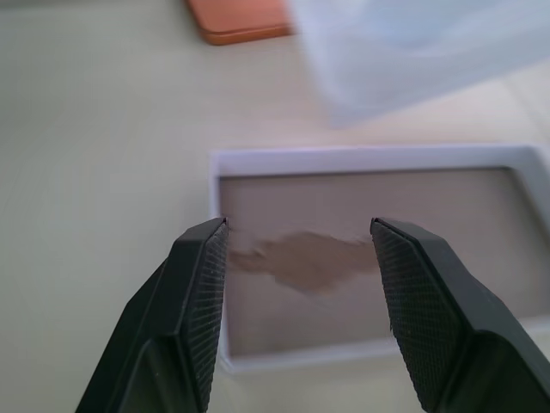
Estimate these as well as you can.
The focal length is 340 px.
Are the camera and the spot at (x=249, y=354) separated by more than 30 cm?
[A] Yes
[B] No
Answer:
[B] No
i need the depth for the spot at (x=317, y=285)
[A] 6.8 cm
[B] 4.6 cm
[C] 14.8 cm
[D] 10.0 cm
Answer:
[C] 14.8 cm
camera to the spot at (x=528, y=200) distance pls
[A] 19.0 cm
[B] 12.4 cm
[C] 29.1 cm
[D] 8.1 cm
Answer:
[A] 19.0 cm
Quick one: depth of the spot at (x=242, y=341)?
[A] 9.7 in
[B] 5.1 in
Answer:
[B] 5.1 in
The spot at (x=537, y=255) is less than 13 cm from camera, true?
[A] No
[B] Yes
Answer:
[A] No
